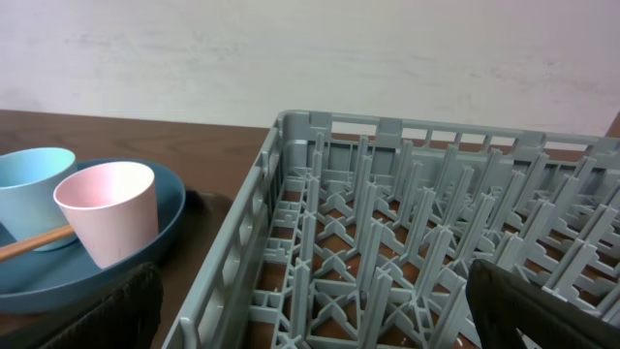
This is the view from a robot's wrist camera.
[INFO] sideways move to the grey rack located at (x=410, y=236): 104 mm right.
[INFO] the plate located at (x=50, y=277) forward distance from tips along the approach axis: 144 mm.
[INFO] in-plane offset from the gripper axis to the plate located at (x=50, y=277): 233 mm left, then 132 mm down.
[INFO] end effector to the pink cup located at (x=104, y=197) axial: 185 mm.
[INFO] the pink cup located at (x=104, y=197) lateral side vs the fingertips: Left.
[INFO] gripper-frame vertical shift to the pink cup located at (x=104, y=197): 72 mm down.
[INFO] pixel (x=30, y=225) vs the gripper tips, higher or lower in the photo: Higher.
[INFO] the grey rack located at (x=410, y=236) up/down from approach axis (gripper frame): 121 mm down.
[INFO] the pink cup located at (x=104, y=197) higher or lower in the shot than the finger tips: Higher.
